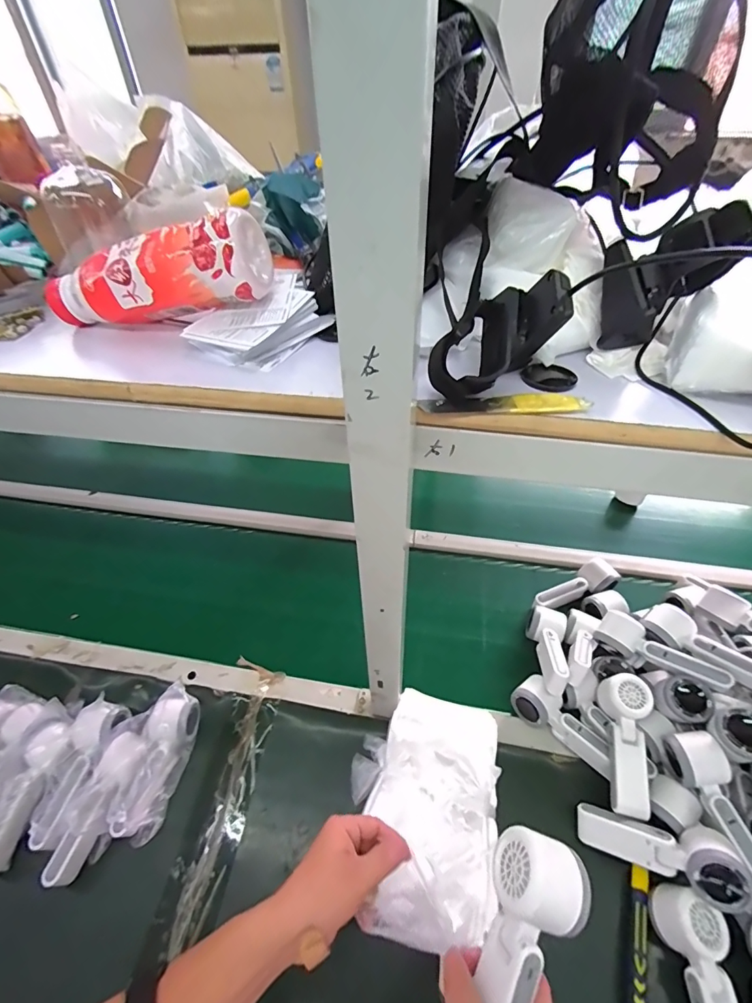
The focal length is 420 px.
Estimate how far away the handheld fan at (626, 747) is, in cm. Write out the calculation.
Edges: (624, 673), (624, 815)
True size ≈ 19.3 cm
Size in pixels = 815 − 673 = 142 px
Distance = focal length × true size / size in pixels = 420 × 19.3 / 142 = 57.1 cm
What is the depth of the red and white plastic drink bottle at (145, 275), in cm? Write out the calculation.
Edges: (45, 293), (270, 249)
True size ≈ 19.5 cm
Size in pixels = √((270 − 45)² + (293 − 249)²) = 229 px
Distance = focal length × true size / size in pixels = 420 × 19.5 / 229 = 35.8 cm
